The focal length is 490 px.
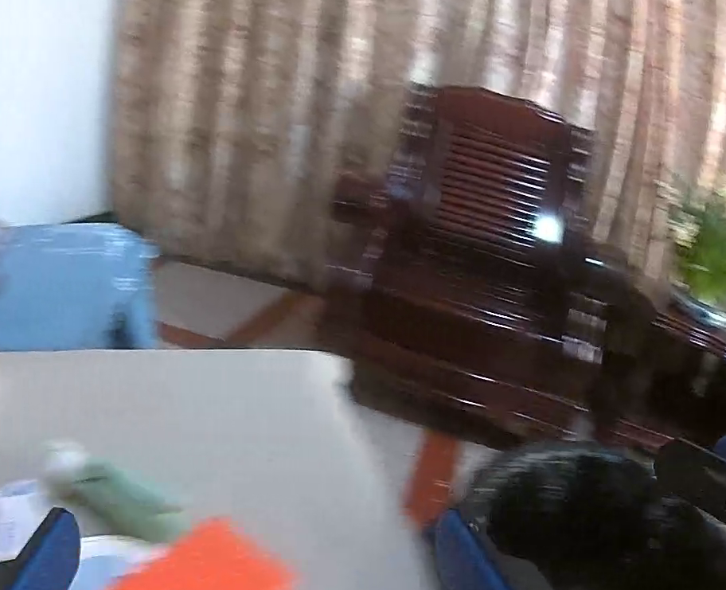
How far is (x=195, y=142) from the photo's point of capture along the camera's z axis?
82.53 inches

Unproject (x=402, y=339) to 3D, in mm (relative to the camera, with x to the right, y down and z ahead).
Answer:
(105, 115, 1286)

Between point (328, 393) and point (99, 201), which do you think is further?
point (99, 201)

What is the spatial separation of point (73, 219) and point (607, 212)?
2.47 m

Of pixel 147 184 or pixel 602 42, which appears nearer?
pixel 602 42

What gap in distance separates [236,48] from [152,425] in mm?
1997

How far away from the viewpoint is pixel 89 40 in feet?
6.32

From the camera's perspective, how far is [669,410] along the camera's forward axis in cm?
152.1

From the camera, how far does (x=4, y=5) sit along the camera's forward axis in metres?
1.35

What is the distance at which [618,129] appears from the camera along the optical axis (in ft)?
5.46

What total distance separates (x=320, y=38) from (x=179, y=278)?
1.22 metres

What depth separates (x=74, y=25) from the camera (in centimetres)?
179.2

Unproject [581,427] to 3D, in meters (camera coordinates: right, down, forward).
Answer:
(0.768, 0.413, 1.515)

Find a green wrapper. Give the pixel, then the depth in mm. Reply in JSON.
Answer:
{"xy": [119, 494], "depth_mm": 255}

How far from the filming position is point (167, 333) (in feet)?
5.14

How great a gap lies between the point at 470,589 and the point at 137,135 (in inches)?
99.56

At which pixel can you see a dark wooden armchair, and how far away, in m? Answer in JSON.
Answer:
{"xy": [481, 248], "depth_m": 1.722}

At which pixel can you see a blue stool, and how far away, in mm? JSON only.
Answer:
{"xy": [67, 287], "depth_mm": 629}

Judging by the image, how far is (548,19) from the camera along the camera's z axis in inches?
62.58
